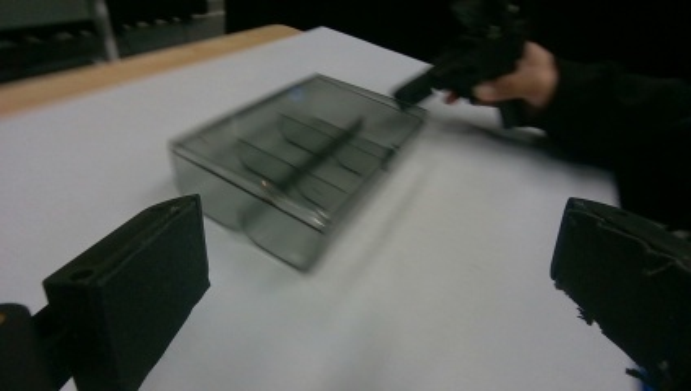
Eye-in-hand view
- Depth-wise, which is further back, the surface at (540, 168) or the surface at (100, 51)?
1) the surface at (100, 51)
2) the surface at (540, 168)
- 1
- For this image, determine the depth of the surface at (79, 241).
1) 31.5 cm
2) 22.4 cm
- 2
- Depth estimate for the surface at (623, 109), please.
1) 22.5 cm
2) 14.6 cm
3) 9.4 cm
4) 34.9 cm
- 4
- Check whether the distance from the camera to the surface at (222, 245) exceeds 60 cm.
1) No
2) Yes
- 1
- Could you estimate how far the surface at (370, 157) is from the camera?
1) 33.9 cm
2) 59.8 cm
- 1
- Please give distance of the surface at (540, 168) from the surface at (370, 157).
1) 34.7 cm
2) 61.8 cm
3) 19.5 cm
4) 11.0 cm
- 3
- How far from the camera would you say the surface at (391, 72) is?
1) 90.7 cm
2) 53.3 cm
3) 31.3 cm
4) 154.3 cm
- 2
